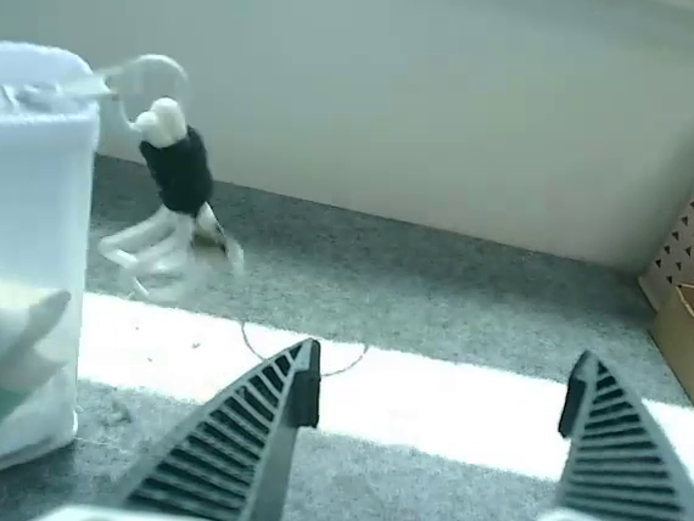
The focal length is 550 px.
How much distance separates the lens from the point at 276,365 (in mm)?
117

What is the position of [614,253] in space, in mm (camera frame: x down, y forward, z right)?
(-7, 533, 263)

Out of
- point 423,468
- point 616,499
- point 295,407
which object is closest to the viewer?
point 616,499

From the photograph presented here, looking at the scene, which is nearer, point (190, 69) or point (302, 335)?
point (302, 335)

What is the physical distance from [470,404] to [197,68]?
339 millimetres

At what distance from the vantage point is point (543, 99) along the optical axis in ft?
1.487

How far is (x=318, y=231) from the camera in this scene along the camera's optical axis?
47.9cm

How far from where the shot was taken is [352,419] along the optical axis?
1.068 feet

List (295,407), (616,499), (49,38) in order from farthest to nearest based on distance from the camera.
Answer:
(49,38) → (295,407) → (616,499)

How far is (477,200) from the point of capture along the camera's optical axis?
0.510 meters

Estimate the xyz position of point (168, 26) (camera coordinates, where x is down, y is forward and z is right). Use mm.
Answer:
(-186, 438, -141)

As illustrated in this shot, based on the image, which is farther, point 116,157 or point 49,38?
point 116,157

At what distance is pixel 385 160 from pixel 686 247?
0.278 meters

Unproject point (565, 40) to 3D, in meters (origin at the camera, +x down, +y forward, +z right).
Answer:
(-0.173, 0.426, 0.172)

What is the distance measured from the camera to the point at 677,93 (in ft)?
1.453

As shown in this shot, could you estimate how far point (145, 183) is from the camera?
48.2cm

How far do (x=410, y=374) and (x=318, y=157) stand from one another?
0.225m

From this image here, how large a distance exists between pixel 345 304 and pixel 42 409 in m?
0.207

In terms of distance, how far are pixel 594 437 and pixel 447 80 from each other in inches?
15.76

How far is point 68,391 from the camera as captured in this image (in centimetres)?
25.7

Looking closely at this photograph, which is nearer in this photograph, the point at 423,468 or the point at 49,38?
the point at 423,468

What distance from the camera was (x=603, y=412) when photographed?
99 millimetres

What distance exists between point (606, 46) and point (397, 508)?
374mm
